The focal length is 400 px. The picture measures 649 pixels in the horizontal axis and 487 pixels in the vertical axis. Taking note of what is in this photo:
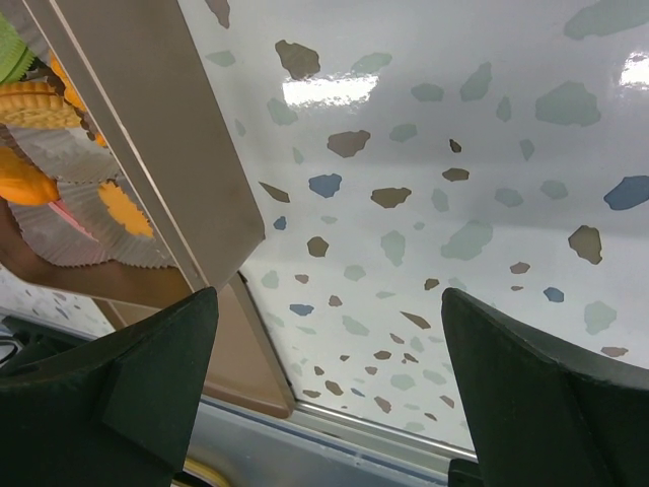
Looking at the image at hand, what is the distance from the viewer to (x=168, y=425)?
0.10 m

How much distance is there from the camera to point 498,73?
0.441 ft

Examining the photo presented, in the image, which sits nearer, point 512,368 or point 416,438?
point 512,368

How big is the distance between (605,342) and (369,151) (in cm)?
14.3

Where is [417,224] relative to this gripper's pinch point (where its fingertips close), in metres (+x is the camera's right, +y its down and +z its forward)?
(0.041, -0.030, 0.037)

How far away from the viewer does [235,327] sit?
30.9 cm

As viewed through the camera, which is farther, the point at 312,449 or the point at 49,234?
the point at 312,449

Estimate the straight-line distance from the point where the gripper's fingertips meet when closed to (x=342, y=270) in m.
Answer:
0.08

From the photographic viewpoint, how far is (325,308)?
0.26 metres

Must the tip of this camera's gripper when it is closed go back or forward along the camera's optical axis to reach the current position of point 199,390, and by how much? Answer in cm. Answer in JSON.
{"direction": "back", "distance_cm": 2.2}

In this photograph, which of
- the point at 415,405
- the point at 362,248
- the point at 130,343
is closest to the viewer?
the point at 130,343

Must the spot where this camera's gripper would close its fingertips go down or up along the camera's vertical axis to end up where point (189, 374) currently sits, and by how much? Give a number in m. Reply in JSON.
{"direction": "down", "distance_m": 0.020}

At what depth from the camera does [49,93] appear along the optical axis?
0.603 ft

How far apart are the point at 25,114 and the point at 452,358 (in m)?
0.22

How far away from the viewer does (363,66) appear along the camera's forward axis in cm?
15.1

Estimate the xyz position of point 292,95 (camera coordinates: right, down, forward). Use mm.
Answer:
(-17, -66, 170)

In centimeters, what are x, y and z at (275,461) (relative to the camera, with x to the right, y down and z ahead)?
(-6.8, 25.3, 47.4)

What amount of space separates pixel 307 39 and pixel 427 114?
0.05 m

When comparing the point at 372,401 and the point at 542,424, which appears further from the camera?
the point at 372,401

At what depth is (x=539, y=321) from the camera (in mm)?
193

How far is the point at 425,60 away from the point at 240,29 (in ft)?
0.25

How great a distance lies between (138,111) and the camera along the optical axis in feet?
0.51

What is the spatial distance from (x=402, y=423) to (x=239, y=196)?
21.6 centimetres

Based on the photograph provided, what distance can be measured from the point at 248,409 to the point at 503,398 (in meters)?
0.37

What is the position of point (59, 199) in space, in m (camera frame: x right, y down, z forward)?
(-0.171, -0.032, 0.247)

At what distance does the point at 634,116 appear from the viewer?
127 mm

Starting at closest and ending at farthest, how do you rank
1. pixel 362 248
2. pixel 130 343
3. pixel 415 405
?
pixel 130 343, pixel 362 248, pixel 415 405
